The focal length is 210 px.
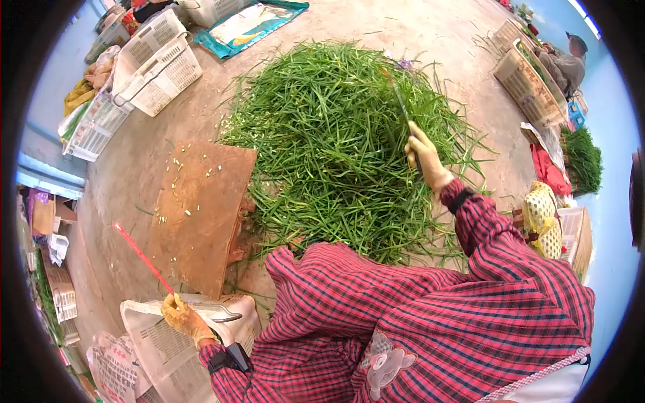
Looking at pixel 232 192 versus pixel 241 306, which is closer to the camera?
pixel 232 192

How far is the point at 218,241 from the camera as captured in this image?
0.49 meters

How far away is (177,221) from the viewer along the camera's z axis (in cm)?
48.2

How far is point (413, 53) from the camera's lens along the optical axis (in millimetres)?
1006

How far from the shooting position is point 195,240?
48.4 centimetres

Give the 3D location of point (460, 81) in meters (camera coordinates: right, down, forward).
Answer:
(0.883, -0.801, 1.026)

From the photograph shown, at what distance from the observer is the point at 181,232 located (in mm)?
480

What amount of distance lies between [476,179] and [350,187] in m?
0.70

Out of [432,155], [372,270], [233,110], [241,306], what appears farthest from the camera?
[233,110]

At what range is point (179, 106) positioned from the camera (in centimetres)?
91.8

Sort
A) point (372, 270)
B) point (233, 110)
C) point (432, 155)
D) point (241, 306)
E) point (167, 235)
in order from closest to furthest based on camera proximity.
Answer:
point (372, 270) → point (432, 155) → point (167, 235) → point (241, 306) → point (233, 110)

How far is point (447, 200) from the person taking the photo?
0.40 m

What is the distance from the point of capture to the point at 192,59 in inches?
29.26

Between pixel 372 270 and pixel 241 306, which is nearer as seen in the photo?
pixel 372 270

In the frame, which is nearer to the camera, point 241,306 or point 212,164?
point 212,164

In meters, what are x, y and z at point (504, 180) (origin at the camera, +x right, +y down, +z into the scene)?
(1.046, -0.114, 0.911)

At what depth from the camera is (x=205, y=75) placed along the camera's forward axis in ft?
2.97

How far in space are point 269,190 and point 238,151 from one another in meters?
0.28

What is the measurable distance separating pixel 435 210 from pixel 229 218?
77.8 centimetres

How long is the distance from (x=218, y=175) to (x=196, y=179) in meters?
0.08

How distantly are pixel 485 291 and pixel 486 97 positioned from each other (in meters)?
1.62

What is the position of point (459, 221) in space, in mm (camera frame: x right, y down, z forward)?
(271, 47, 371)

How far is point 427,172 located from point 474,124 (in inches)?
35.16
